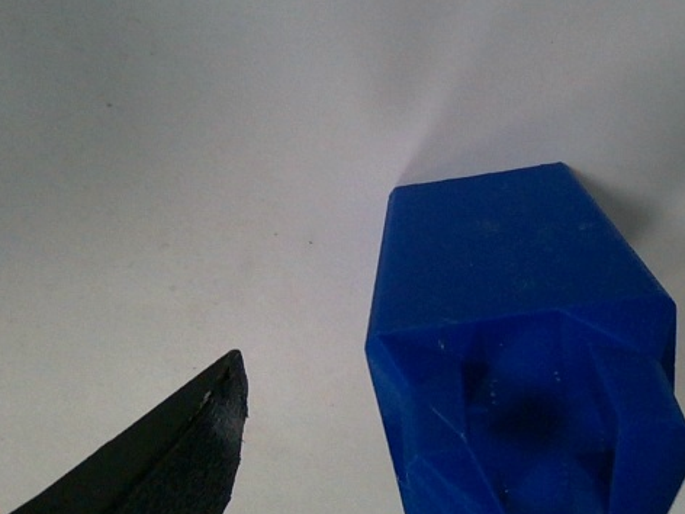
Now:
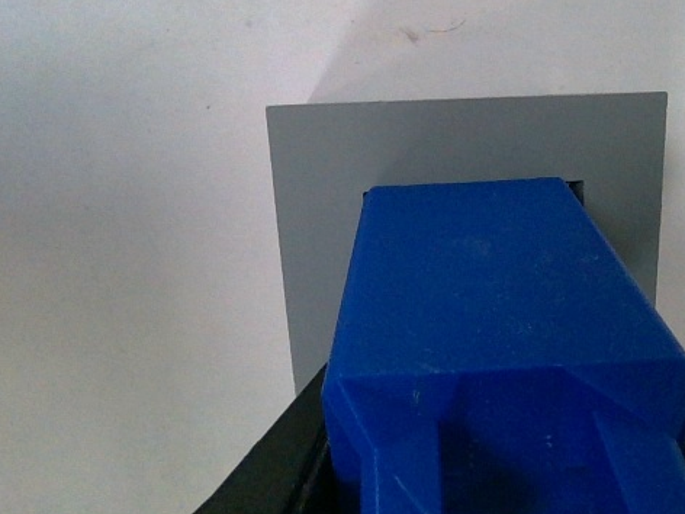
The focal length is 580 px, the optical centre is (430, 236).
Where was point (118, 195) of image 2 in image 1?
out of view
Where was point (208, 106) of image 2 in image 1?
out of view
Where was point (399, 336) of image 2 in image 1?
on the gripper
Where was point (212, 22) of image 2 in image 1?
out of view
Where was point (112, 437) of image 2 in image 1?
out of view
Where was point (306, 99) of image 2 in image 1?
out of view
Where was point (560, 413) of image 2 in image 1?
on the gripper
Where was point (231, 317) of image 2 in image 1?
out of view
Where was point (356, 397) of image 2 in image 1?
on the gripper
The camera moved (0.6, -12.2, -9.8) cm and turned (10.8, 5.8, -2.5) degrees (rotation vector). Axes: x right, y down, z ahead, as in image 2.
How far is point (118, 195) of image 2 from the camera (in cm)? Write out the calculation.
In image 1: out of view, so can't triangulate
Depth by eye ≈ 20.0 cm
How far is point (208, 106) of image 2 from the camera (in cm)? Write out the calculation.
In image 1: out of view, so can't triangulate
Depth by eye ≈ 19.8 cm
